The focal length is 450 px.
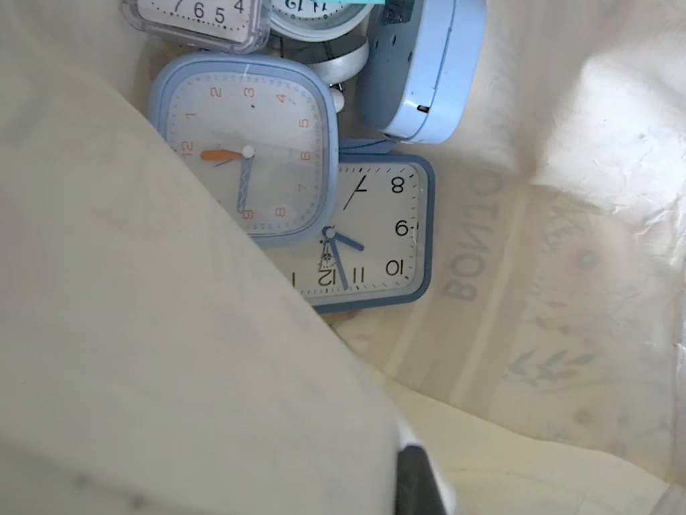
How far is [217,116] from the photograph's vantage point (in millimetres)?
222

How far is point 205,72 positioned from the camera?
215mm

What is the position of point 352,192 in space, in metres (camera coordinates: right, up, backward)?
(0.006, 0.037, -0.266)

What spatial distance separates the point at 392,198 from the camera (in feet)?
0.894

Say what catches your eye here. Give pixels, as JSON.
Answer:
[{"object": "canvas bag", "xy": [620, 96]}]

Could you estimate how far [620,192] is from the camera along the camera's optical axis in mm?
255

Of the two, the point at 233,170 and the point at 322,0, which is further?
the point at 233,170

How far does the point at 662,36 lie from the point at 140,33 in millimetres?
228

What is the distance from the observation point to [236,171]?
0.233m

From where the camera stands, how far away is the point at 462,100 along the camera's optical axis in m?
0.221

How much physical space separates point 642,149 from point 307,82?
0.192m

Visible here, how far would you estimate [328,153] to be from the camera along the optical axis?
0.238m

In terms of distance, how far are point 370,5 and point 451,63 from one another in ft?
0.162

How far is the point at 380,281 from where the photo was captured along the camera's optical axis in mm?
285

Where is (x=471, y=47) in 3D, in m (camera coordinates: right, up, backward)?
(0.064, 0.099, -0.211)

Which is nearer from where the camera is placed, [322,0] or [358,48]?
[322,0]

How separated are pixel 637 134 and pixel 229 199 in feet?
0.737
